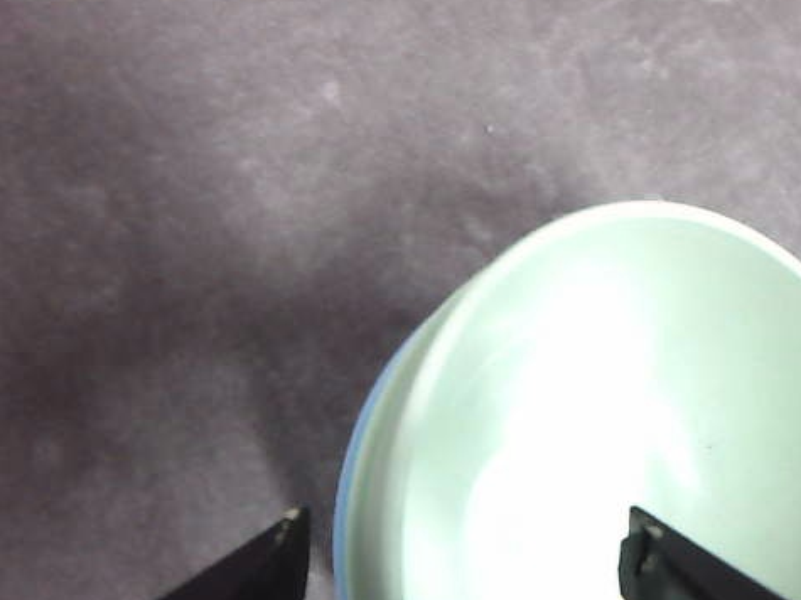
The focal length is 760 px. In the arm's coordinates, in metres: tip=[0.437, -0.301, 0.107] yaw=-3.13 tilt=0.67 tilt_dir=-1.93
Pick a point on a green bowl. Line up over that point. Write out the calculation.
Green bowl: at (675, 430)
Going straight down, the gripper lands at: (394, 550)
Gap right in the picture ≈ 0.079 m
Gap up in the picture ≈ 0.034 m
Picture right, in the arm's axes = (cos(yaw), sin(yaw)) = (cos(-3.13), sin(-3.13)) = (-1.000, -0.012)
Picture up, in the arm's axes = (-sin(yaw), cos(yaw)) = (0.012, -1.000)
Move = gap right * picture right + gap up * picture up = 0.079 * (-1.000, -0.012) + 0.034 * (0.012, -1.000) = (-0.079, -0.035) m
New position = tip + move = (0.437, -0.301) + (-0.079, -0.035) = (0.358, -0.336) m
Length of the move = sqrt((-0.079)^2 + (-0.035)^2) = 0.086 m
Already lined up (within 0.02 m)? 0.086 >= 0.02, so no
